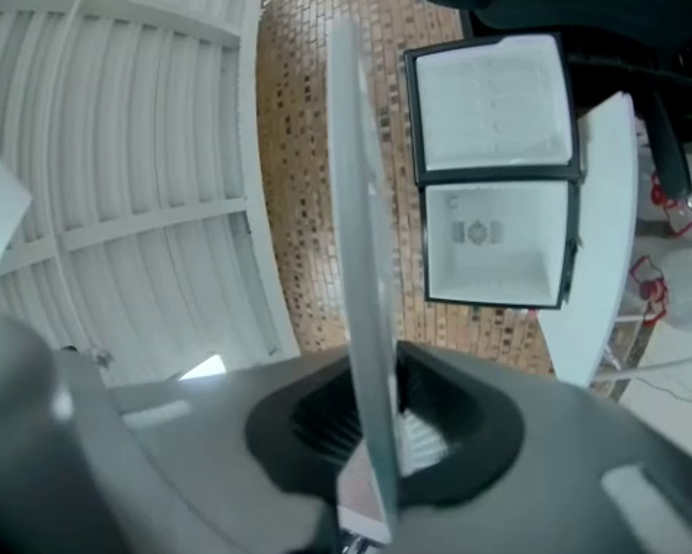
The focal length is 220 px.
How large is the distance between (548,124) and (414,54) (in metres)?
0.412

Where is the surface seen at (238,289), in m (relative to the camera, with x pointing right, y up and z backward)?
(-0.959, -0.126, -1.936)

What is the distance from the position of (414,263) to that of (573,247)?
72.1 centimetres

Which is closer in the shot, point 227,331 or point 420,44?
point 420,44

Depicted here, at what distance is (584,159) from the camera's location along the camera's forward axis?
297 mm

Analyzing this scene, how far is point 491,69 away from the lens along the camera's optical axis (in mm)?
313

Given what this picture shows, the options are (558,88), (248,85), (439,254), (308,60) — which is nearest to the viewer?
(558,88)

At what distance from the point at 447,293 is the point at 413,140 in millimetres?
500

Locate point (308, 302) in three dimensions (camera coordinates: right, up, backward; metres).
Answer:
(-0.278, -0.188, -1.639)

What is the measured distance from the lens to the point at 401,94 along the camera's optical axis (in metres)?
0.778

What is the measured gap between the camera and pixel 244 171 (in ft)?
5.129

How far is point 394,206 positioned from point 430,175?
50.0cm

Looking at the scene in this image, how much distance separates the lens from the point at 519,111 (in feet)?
1.066

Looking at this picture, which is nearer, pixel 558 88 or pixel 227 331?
pixel 558 88

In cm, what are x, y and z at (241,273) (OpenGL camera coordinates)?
(-94.1, 1.5, -194.6)

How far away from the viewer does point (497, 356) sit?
1004mm

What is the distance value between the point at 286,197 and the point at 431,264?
43.56 inches

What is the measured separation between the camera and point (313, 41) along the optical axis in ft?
2.894

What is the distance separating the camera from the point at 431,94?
0.427 metres

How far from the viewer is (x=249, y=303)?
2.048m

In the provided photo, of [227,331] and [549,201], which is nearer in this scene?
[549,201]

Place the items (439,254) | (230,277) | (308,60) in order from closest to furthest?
(439,254) → (308,60) → (230,277)

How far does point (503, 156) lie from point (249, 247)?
187.0cm
